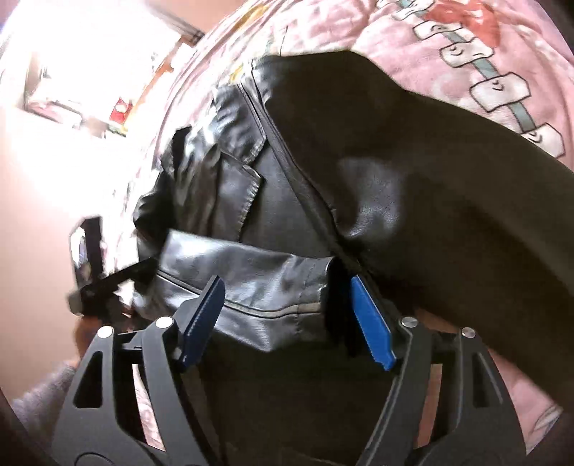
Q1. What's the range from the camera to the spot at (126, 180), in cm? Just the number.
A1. 74.0

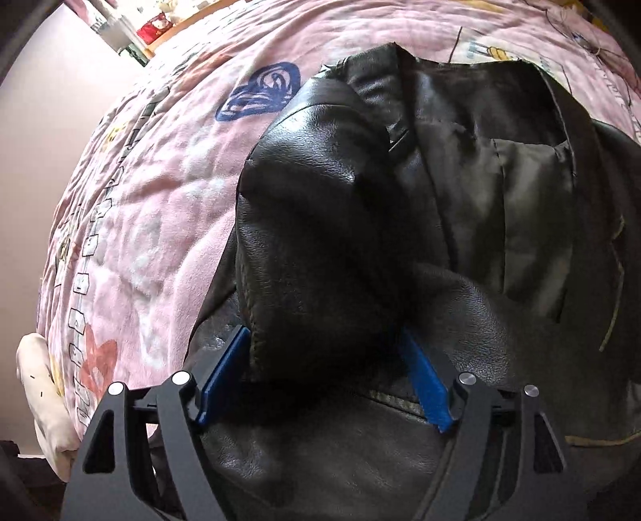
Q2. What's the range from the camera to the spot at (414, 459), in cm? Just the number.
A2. 8.9

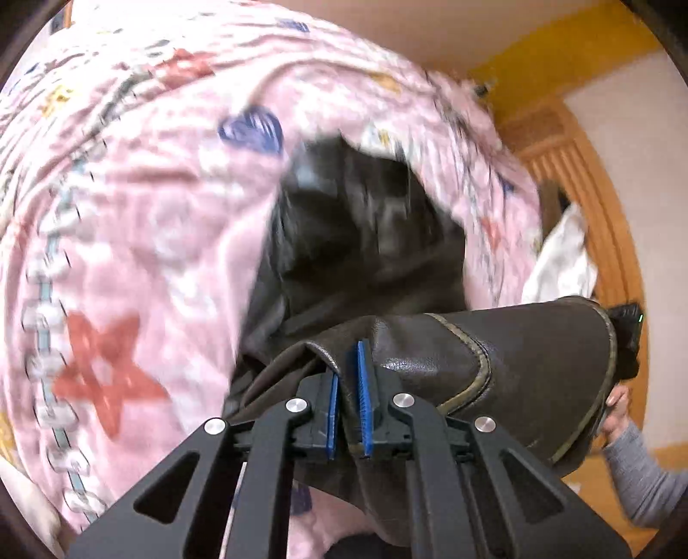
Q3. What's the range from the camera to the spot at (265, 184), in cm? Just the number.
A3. 34.8

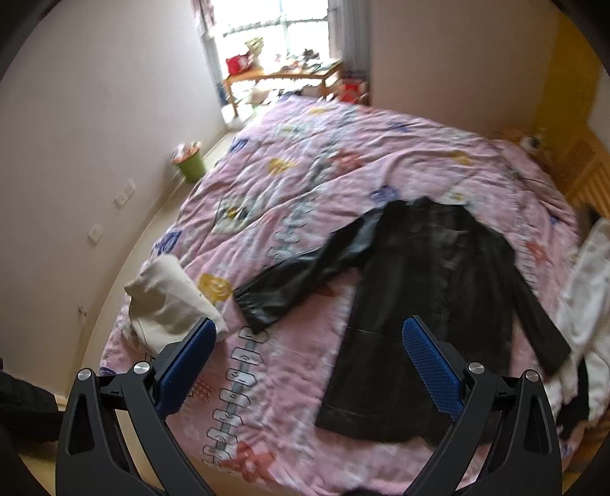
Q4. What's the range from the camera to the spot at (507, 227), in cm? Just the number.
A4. 65.5

